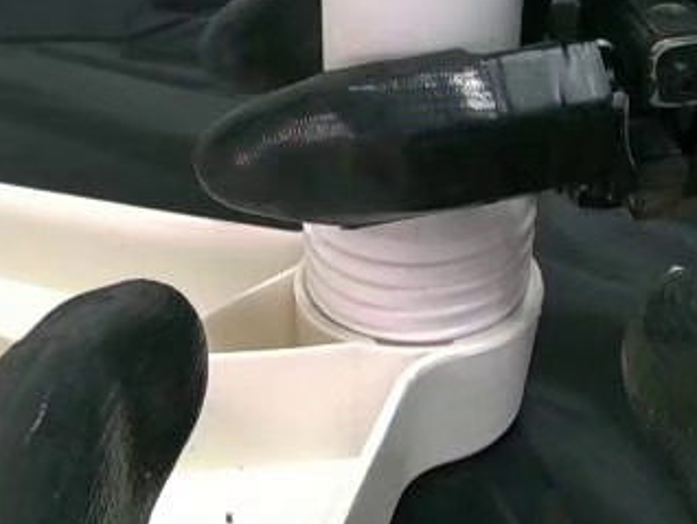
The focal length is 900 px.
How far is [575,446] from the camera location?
22.4 centimetres

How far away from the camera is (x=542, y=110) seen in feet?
0.466

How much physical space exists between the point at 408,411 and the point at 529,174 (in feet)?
0.203

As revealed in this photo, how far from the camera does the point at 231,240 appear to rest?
229 mm

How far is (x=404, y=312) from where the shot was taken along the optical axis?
185mm

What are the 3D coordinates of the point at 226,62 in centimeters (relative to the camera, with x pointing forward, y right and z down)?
(20.6, -2.8, -4.6)

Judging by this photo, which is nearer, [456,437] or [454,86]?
[454,86]

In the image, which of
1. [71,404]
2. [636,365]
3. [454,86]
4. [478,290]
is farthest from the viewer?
[478,290]

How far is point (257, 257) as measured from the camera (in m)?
0.229

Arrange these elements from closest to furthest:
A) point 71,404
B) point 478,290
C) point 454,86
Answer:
point 71,404
point 454,86
point 478,290

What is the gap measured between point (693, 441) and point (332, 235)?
104 millimetres

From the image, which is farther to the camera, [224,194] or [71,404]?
[224,194]

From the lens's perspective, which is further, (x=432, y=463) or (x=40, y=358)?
(x=432, y=463)

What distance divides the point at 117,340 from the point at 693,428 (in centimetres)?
5.5

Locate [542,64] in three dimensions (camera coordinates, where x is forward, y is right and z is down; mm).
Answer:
(143, 31, -31)

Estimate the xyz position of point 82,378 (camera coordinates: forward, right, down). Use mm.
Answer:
(73, -22, 10)

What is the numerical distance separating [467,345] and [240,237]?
0.070m

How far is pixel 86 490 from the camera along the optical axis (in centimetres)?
6.5

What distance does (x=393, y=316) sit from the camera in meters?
0.185

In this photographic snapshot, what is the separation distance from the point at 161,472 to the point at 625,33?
0.099 metres

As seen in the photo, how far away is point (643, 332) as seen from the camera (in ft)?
0.322

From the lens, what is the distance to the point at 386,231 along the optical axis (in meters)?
0.175

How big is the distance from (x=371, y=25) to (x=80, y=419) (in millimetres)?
102
